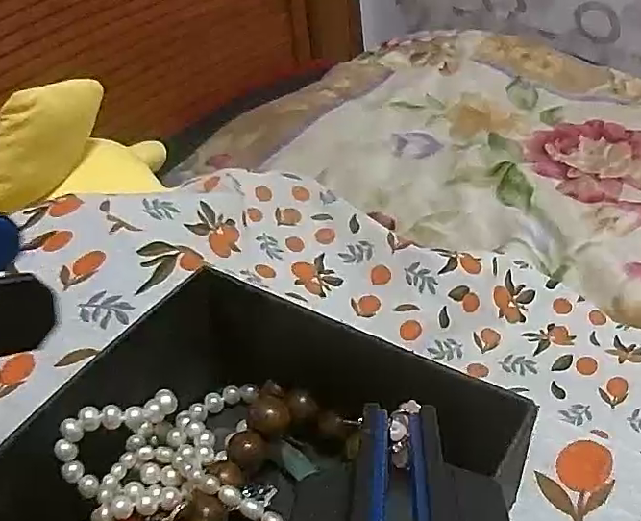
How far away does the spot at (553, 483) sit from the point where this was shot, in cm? ~18.4cm
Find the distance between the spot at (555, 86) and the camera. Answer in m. ~1.087m
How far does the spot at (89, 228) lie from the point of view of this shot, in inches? ~14.2in
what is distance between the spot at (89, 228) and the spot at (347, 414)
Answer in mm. ~237mm
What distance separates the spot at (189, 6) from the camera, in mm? ~967mm
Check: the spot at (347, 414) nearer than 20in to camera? yes
